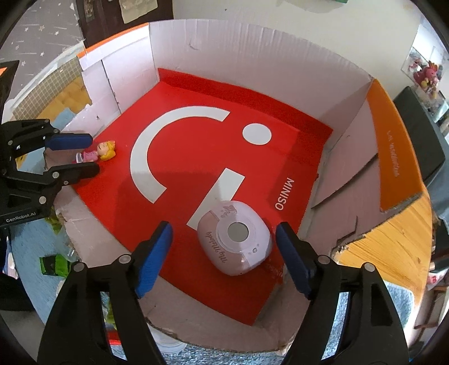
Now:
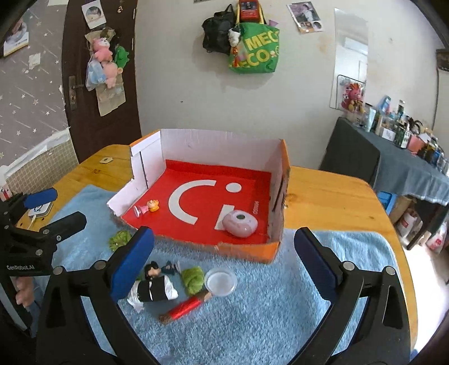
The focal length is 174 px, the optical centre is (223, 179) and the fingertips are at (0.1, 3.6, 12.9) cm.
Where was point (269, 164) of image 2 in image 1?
[334, 113]
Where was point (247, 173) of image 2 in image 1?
[290, 114]
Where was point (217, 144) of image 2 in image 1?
[242, 49]
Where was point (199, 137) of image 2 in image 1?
[210, 32]
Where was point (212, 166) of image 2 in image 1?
[230, 86]
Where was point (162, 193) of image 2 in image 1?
[133, 126]
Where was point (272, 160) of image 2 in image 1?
[342, 108]
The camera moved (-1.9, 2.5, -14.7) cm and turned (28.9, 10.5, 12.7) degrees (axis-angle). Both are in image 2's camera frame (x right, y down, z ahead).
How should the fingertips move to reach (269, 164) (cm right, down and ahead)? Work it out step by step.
Same point in image 1: (334, 113)
Lens distortion: too large to triangulate
Depth ≈ 35.2 cm
Right of the camera ≈ 9.6 cm
Down from the camera ≈ -3.2 cm
From the fingertips = (right, down, depth) - fingertips = (9.6, -3.2, 35.2) - (0.1, 3.6, 12.9) = (9.5, -6.8, 22.3) cm
Would closing now pinch that exact spot? no
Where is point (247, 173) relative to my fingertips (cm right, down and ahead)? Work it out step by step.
Same point in image 1: (290, 114)
Lens distortion: too large to triangulate
Depth ≈ 37.5 cm
Right of the camera ≈ 5.4 cm
Down from the camera ≈ -1.4 cm
From the fingertips = (right, down, depth) - fingertips = (5.4, -1.4, 37.5) - (0.1, 3.6, 12.9) = (5.3, -5.0, 24.6) cm
Would closing now pinch that exact spot? no
